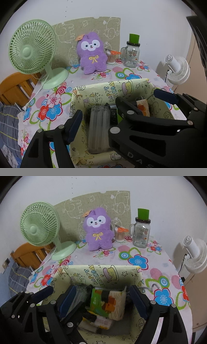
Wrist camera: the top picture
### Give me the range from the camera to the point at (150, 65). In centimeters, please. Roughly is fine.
61

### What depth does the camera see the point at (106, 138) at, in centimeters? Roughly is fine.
14

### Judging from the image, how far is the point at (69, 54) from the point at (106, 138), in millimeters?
457

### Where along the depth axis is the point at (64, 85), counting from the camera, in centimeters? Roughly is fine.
33

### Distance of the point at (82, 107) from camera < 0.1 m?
no

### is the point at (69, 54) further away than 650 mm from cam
no

